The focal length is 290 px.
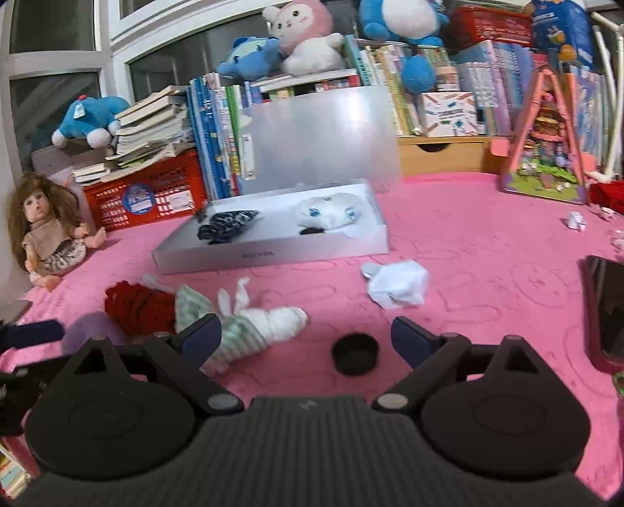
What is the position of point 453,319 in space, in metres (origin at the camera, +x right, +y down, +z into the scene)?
(0.117, 0.058, 0.208)

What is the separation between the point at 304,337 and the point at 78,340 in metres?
0.21

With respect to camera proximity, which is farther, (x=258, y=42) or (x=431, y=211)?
(x=258, y=42)

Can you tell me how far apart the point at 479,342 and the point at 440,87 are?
1.764 feet

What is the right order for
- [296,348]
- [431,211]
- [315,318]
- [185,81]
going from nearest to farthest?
[296,348] < [315,318] < [431,211] < [185,81]

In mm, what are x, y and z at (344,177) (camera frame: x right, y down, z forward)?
(70, -136, 545)

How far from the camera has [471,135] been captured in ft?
1.68

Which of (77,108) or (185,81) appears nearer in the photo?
(77,108)

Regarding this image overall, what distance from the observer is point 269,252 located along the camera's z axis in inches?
12.85

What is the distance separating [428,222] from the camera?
380mm

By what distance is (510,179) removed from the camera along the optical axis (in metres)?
0.42

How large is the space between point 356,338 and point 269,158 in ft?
1.49

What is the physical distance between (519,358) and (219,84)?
0.64 m

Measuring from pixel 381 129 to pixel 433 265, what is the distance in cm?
33.4

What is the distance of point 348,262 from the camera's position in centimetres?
31.5

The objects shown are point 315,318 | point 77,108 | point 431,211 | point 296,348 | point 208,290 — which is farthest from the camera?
point 77,108

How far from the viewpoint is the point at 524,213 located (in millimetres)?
356

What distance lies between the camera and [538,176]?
39.0 centimetres

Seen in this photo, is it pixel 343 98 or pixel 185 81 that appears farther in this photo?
pixel 185 81

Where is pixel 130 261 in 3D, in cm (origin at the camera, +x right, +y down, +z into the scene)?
(-30.3, 2.3, 42.9)

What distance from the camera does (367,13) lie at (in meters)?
0.48

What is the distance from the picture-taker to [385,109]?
501 millimetres

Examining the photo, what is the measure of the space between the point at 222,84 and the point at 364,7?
367 millimetres
